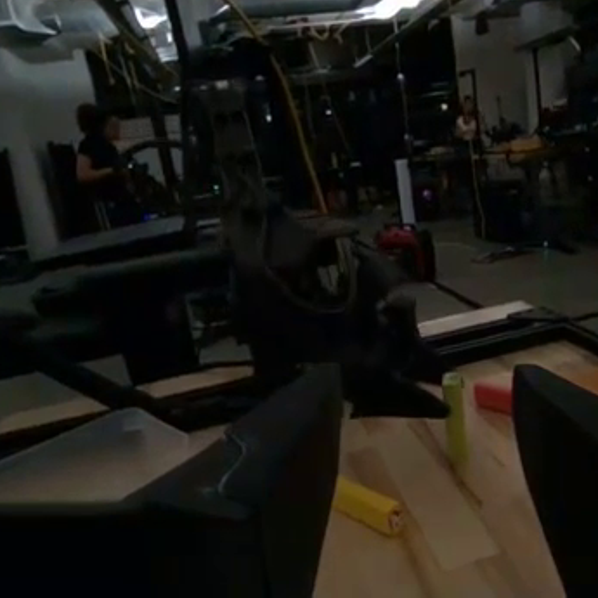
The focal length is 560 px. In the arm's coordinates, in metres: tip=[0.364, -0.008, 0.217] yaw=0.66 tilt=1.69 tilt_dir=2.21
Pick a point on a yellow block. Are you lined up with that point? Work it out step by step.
Yellow block: pixel (363, 503)
Where the gripper would land if lowered straight down: below the picture
Gap right in the picture ≈ -0.055 m
Gap up in the picture ≈ 0.273 m
Picture right, in the arm's axes = (cos(yaw), sin(yaw)) = (cos(0.66), sin(0.66)) = (0.790, 0.613)
Picture up, in the arm's axes = (-sin(yaw), cos(yaw)) = (-0.613, 0.790)
Move = gap right × picture right + gap up × picture up = -0.055 × (0.790, 0.613) + 0.273 × (-0.613, 0.790) = (-0.211, 0.182) m
Target = tip + move = (0.364, -0.008) + (-0.211, 0.182) = (0.153, 0.174) m
Distance to move = √((-0.211)² + 0.182²) = 0.279 m
Lined up (within 0.02 m)? 0.279 ≥ 0.02, so no
